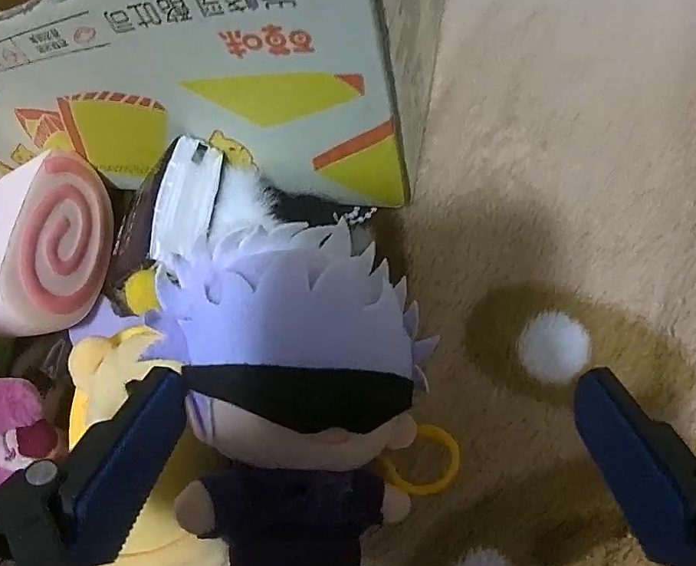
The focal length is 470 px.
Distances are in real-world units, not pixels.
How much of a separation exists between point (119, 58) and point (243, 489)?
0.125 m

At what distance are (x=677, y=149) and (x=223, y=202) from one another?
18.7cm

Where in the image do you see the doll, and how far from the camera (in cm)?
(300, 395), 11.1 cm

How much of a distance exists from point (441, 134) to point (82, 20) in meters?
0.144

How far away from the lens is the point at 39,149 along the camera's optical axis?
7.26 inches

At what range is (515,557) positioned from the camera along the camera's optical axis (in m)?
0.132

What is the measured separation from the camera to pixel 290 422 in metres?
0.111

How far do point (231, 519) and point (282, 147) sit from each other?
11.4cm

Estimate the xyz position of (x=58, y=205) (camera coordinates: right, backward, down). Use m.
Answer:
(-0.118, -0.165, -0.028)

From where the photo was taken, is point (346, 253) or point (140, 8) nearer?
point (140, 8)

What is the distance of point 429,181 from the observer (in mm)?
182

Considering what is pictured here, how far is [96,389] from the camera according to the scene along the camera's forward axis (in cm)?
14.1

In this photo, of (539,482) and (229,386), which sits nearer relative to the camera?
(229,386)

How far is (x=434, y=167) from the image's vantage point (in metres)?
0.184

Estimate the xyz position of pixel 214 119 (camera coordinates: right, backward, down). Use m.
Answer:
(-0.044, -0.142, -0.052)

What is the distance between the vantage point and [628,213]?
0.161 m

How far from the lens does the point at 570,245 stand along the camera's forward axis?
0.162m

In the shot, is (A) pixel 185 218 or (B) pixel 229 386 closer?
(B) pixel 229 386
